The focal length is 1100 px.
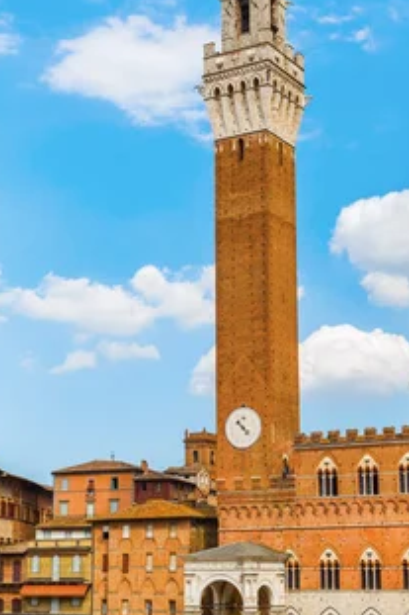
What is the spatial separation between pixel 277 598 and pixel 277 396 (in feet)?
36.7

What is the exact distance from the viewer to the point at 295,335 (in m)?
63.8

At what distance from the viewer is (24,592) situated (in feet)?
222

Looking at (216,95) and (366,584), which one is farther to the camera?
(216,95)

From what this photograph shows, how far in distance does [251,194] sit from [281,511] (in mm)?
18217

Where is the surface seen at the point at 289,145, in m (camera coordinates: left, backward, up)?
(-5.15, -66.83, 9.78)

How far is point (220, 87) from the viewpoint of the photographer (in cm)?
6647

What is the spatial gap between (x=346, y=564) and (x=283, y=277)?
17.1 m

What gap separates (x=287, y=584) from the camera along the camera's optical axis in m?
56.8

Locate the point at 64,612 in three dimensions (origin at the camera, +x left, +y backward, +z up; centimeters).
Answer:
(845, -6600, -1833)

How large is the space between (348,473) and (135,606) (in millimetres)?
15157

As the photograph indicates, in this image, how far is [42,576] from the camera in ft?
224

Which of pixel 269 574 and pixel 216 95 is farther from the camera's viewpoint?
pixel 216 95

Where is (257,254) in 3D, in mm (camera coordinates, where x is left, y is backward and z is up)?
(-3039, -62619, 3021)

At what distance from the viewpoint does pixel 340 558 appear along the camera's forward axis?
55769 millimetres

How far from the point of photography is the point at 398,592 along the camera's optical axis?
53513 millimetres

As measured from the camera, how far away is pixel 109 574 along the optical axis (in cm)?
6388

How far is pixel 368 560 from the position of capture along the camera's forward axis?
180 feet

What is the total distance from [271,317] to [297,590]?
15.1m

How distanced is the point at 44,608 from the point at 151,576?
9.01 m
